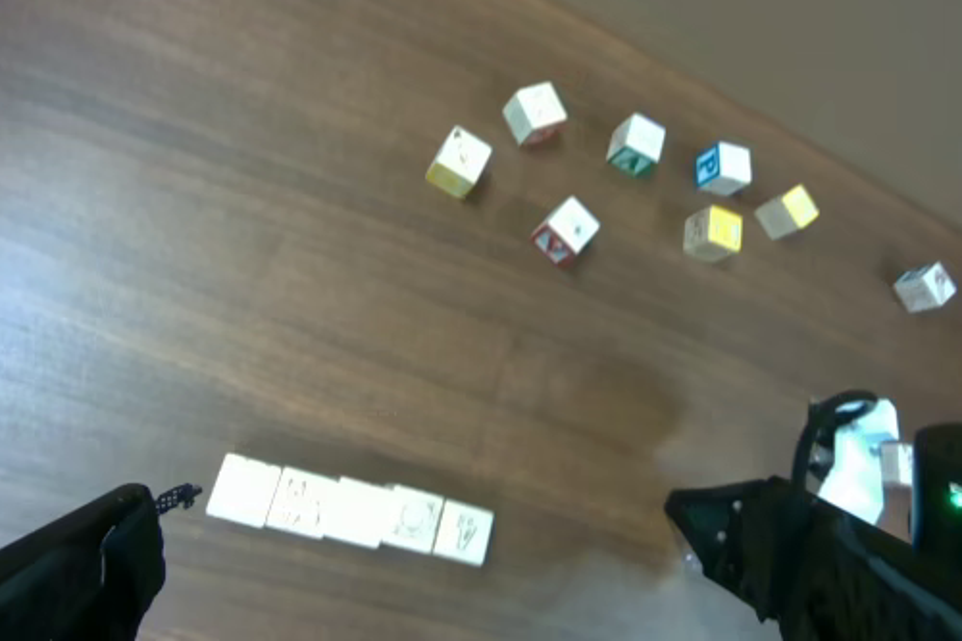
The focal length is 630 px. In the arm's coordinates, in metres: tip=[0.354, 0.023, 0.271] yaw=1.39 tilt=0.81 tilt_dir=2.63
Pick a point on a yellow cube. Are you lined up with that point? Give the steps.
Yellow cube: at (716, 226)
Going straight down, the gripper lands at: (306, 492)
Gap right in the image: about 0.285 m
Gap up in the image: about 0.192 m
Image right, in the arm's axes = (cos(yaw), sin(yaw)) = (cos(1.39), sin(1.39)) = (0.180, 0.984)
Image up, in the arm's axes = (-sin(yaw), cos(yaw)) = (-0.984, 0.180)
Move = gap right * image right + gap up * image up = 0.285 * (0.180, 0.984) + 0.192 * (-0.984, 0.180) = (-0.138, 0.315) m
New position = tip + move = (0.354, 0.023) + (-0.138, 0.315) = (0.216, 0.338) m
Length of the move = sqrt((-0.138)^2 + 0.315^2) = 0.344 m
Lined up (within 0.02 m)? 0.344 >= 0.02, so no
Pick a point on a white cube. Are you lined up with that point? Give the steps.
White cube: at (535, 114)
Going straight down, the gripper lands at: (306, 492)
Gap right in the image: about 0.136 m
Gap up in the image: about 0.254 m
Image right, in the arm's axes = (cos(yaw), sin(yaw)) = (cos(1.39), sin(1.39)) = (0.180, 0.984)
Image up, in the arm's axes = (-sin(yaw), cos(yaw)) = (-0.984, 0.180)
Move = gap right * image right + gap up * image up = 0.136 * (0.180, 0.984) + 0.254 * (-0.984, 0.180) = (-0.225, 0.180) m
New position = tip + move = (0.354, 0.023) + (-0.225, 0.180) = (0.129, 0.203) m
Length of the move = sqrt((-0.225)^2 + 0.180^2) = 0.288 m
Lined up (within 0.02 m)? 0.288 >= 0.02, so no
